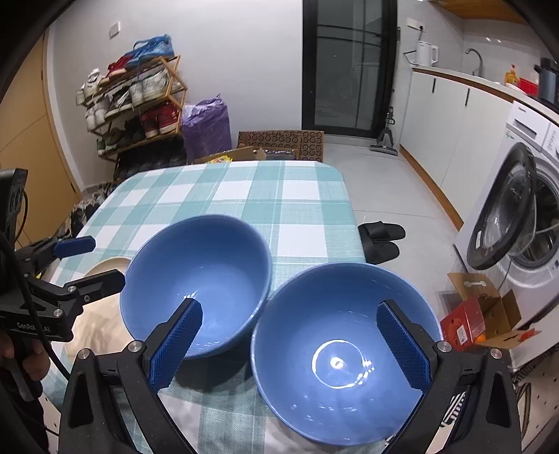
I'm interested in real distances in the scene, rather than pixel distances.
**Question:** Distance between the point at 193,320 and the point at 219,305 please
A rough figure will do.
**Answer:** around 16 cm

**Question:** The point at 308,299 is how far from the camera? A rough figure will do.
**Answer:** around 21 cm

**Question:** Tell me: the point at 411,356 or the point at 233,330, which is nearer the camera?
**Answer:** the point at 411,356

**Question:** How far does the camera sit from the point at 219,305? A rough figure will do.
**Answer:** around 25 cm

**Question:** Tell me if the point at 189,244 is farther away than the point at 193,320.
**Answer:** yes

